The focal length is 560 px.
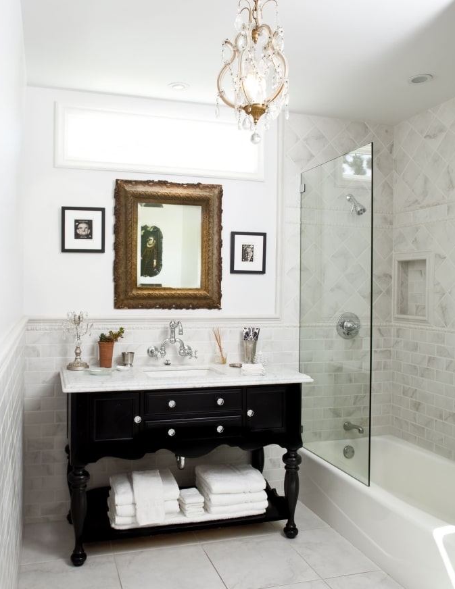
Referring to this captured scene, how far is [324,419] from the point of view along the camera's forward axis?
336cm

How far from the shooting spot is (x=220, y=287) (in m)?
3.55

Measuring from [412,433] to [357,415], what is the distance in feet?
2.83

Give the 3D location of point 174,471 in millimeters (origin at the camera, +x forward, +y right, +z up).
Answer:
(3482, -330, -1111)

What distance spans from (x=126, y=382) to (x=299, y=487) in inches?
52.1

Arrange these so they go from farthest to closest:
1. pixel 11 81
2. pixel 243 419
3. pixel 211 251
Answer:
pixel 211 251 → pixel 243 419 → pixel 11 81

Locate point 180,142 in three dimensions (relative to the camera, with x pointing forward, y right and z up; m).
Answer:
(3.49, -0.30, 0.96)

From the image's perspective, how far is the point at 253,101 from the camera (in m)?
1.96

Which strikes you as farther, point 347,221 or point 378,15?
point 347,221

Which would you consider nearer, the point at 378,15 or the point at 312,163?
the point at 378,15

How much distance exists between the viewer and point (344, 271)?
125 inches

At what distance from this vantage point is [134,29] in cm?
253

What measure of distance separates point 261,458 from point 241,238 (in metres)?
1.42

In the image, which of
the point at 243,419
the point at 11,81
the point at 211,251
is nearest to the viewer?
the point at 11,81

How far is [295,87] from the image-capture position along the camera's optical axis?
10.5 feet

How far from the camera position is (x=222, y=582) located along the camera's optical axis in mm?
2571

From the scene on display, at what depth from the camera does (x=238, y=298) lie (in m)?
3.60

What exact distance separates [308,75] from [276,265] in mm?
1193

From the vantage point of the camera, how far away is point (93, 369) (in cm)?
311

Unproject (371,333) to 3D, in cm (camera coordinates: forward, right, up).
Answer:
(288, 75, -20)

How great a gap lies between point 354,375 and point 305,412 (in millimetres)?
620

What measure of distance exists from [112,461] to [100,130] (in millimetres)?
2018

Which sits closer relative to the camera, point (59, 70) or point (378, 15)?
point (378, 15)
